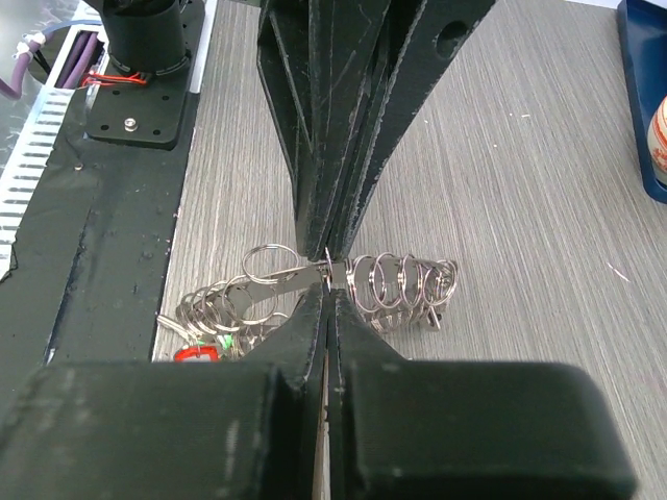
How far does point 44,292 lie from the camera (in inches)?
10.32

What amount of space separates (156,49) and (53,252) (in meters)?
0.182

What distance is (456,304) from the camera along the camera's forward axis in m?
0.311

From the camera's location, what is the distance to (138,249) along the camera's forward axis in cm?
28.7

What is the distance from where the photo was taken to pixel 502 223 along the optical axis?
0.356m

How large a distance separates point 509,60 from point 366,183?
0.447 metres

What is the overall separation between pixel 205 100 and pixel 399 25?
0.307 m

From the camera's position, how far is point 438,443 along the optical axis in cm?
3.0

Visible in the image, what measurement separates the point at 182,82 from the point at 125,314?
21.2 cm

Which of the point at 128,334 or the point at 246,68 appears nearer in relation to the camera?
the point at 128,334

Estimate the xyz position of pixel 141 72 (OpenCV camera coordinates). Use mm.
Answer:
(-166, -151, 346)

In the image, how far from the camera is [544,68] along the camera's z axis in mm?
479

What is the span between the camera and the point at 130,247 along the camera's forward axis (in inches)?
11.29

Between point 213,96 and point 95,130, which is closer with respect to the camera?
point 95,130

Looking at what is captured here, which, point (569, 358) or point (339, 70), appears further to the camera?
point (569, 358)

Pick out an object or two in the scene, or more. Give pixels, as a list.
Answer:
- red key [196, 354]
- rings [401, 279]

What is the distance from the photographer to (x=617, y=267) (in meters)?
0.356

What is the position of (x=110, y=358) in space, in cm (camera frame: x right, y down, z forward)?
(-13.9, 6.8, 25.1)
